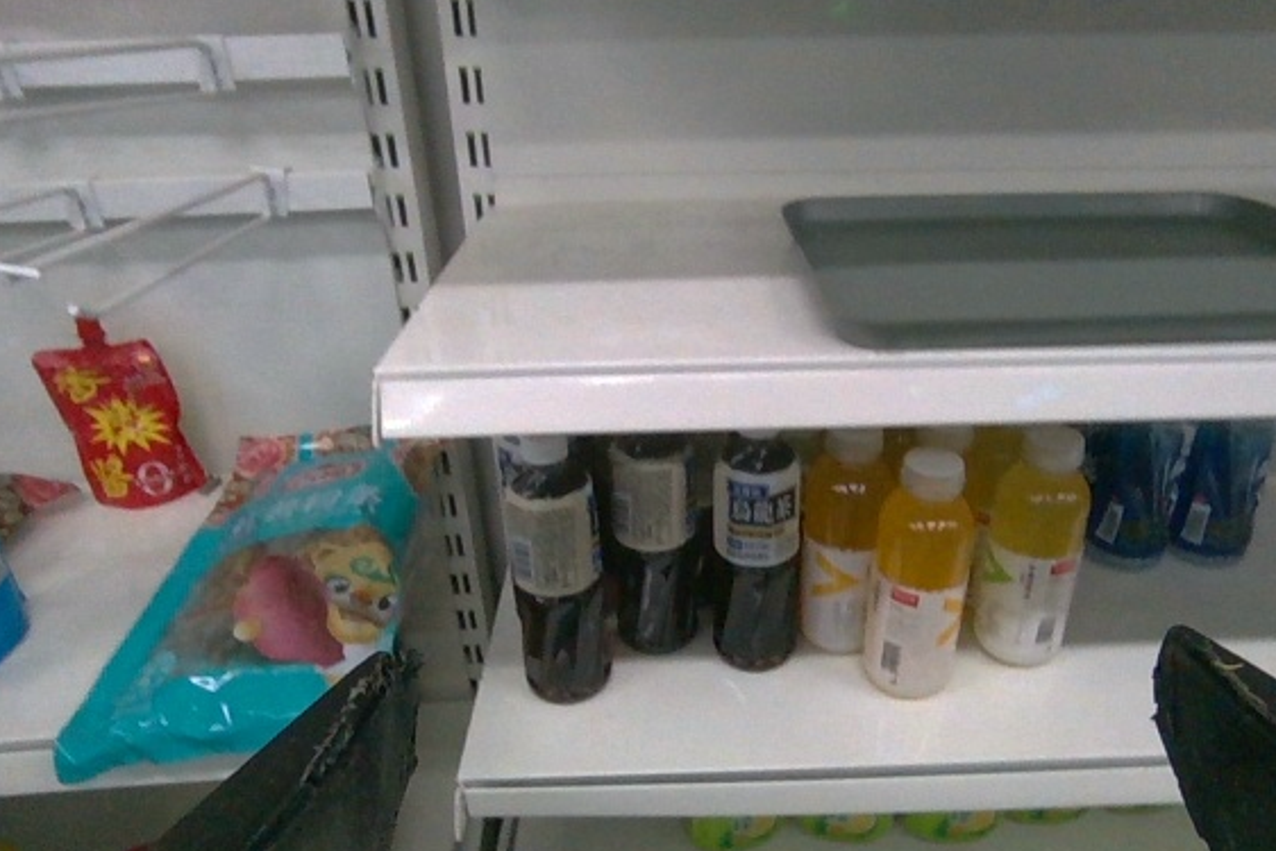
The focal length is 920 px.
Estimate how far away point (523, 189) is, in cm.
75.5
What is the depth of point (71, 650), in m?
0.648
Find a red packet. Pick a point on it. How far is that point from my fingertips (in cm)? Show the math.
Where the fingertips would meet: at (771, 673), depth ≈ 10.0 cm
Red packet: at (114, 391), depth ≈ 76.8 cm
Ahead = object depth - fingertip depth = 76.8 - 10.0 = 66.8 cm
Right of the fingertips ≈ -49.4 cm
Down from the fingertips ≈ -8.5 cm
Total distance = √(ahead² + right² + down²) = √(66.8² + (-49.4)² + (-8.5)²) = 83.5 cm
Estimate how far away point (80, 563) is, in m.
0.740
